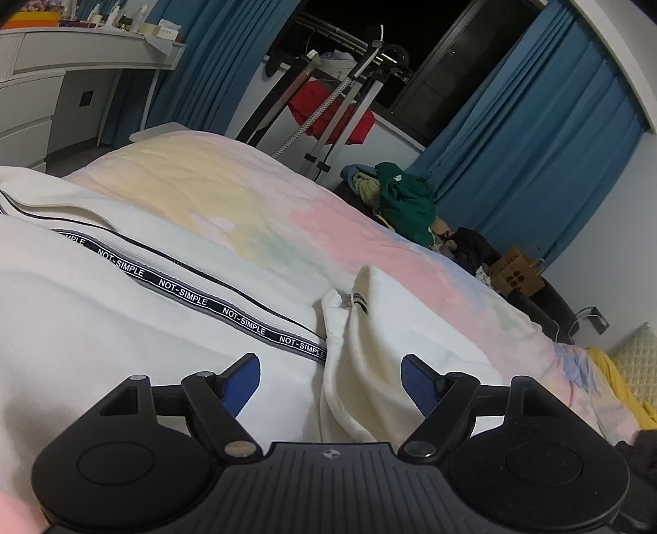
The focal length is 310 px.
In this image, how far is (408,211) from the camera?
4.856 ft

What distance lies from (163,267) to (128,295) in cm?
5.2

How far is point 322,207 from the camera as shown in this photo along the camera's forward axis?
0.570 meters

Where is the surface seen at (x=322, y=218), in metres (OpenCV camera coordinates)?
(-0.021, -0.122, 0.546)

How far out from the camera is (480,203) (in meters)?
1.815

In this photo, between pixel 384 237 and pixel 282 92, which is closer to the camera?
pixel 384 237

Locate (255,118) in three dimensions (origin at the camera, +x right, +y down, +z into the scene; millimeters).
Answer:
(-280, -593, 948)

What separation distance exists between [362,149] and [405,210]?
0.603 metres

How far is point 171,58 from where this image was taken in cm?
118.6

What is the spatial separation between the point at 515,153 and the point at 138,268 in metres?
2.087

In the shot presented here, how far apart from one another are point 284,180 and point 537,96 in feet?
6.296

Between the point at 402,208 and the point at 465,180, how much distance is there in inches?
24.72

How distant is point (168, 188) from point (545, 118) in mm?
2173

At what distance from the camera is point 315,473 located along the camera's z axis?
0.054 m

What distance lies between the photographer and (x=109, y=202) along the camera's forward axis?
0.693 ft

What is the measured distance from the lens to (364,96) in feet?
3.546

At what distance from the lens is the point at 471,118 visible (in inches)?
57.15

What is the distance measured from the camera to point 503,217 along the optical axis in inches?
72.28

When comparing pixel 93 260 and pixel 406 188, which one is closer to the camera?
pixel 93 260

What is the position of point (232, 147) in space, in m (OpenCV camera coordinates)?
(-0.193, -0.262, 0.515)

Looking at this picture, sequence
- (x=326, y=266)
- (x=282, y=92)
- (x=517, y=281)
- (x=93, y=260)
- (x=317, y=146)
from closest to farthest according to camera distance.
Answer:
1. (x=93, y=260)
2. (x=326, y=266)
3. (x=282, y=92)
4. (x=317, y=146)
5. (x=517, y=281)

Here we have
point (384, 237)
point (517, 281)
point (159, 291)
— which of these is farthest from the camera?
point (517, 281)

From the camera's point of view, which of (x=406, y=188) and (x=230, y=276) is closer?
(x=230, y=276)
